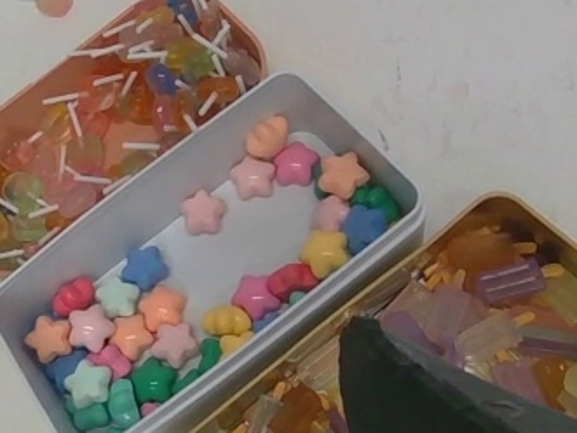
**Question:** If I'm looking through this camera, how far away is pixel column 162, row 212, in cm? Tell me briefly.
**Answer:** The camera is 38.8 centimetres from pixel column 162, row 212.

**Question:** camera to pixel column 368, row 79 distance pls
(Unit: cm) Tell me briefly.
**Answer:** It's about 42.7 centimetres away.

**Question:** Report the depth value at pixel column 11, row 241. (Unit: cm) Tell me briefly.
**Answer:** 39.1 centimetres.

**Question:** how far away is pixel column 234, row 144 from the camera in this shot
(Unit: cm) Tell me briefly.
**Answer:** Roughly 38.5 centimetres from the viewpoint.

